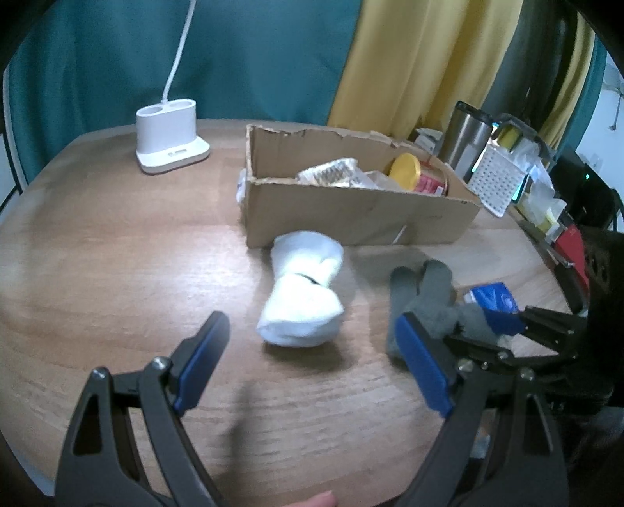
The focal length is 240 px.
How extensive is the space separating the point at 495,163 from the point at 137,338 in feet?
1.802

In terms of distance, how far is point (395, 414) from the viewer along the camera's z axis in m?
0.125

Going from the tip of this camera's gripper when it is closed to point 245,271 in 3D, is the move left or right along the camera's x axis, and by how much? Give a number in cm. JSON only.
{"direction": "left", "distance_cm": 5.2}

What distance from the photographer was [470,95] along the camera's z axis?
435 millimetres

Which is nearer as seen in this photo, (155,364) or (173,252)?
(155,364)

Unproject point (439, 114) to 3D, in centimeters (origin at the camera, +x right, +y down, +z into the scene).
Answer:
(35.5, -38.8, 51.6)

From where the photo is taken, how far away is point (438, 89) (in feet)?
1.567

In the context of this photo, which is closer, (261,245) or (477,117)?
(261,245)

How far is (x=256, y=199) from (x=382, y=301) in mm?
126

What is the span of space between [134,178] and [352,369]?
1.045 feet

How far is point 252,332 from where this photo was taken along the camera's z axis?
15.0 centimetres

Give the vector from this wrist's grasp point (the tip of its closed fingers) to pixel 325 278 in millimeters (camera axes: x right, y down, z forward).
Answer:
(9, -18, 29)

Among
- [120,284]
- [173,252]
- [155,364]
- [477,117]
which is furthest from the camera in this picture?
[477,117]

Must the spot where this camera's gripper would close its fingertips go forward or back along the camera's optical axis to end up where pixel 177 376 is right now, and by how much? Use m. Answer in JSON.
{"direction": "back", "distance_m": 0.068}

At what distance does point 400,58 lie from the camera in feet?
1.150

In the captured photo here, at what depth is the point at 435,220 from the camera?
218 mm

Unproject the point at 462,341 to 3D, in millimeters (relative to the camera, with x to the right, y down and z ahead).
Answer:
(99, 59, 127)

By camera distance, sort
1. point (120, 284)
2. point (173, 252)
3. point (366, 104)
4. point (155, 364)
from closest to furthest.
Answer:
point (155, 364), point (120, 284), point (173, 252), point (366, 104)

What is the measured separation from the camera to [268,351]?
0.468 feet

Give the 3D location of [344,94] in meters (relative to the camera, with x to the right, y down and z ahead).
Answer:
(0.069, -0.339, 0.427)

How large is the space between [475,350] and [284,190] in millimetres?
165

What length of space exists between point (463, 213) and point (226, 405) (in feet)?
0.901

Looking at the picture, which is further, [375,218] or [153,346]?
[375,218]

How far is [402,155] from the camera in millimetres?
272

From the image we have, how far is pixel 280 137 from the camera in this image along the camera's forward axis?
235mm

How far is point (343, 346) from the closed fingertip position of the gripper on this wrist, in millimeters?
44

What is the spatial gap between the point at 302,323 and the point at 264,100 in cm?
45.5
